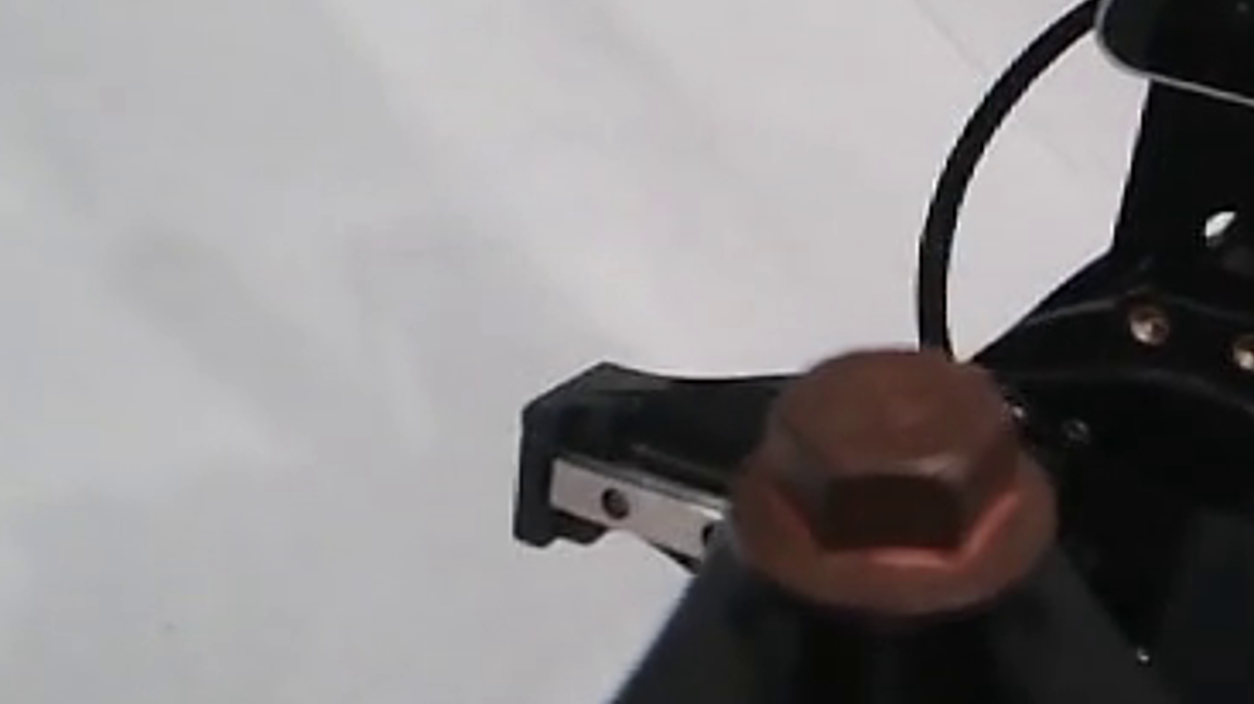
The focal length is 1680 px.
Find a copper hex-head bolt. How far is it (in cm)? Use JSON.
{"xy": [890, 493], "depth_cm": 9.6}
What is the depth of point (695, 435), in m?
0.20
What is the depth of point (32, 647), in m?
0.30
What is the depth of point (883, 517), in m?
0.10
